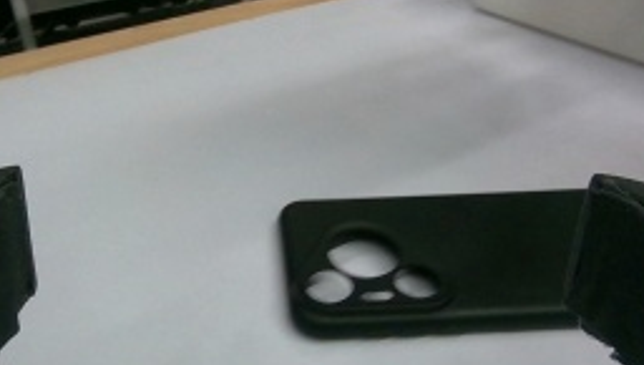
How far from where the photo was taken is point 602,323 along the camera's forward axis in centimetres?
9.1

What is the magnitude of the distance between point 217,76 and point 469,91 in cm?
17.7

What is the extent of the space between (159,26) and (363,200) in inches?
14.07

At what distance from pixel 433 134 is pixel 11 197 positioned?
288 mm

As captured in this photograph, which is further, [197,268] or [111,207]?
[111,207]

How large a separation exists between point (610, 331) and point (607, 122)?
308 millimetres

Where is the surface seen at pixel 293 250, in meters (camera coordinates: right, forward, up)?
(-0.013, 0.238, -0.029)

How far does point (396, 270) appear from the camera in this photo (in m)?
0.23

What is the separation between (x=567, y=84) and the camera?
403mm

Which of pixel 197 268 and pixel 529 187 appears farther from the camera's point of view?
pixel 529 187

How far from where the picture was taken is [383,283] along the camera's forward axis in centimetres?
22.6

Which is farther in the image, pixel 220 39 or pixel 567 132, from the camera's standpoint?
pixel 220 39

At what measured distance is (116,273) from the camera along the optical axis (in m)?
0.23

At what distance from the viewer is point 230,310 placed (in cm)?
22.1

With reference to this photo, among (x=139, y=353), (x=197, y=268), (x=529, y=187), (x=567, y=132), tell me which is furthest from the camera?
(x=567, y=132)

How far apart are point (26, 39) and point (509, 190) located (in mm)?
1656

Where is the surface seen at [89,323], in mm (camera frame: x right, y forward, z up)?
(-93, 210, -57)

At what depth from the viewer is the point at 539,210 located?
27.1 cm

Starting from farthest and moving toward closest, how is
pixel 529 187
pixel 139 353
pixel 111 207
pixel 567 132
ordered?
1. pixel 567 132
2. pixel 529 187
3. pixel 111 207
4. pixel 139 353

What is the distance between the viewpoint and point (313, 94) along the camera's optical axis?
377 millimetres

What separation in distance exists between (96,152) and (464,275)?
0.21 meters

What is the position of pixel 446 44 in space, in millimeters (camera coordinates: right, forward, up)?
(99, 457, 112)

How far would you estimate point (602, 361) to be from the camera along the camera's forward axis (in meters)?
0.21
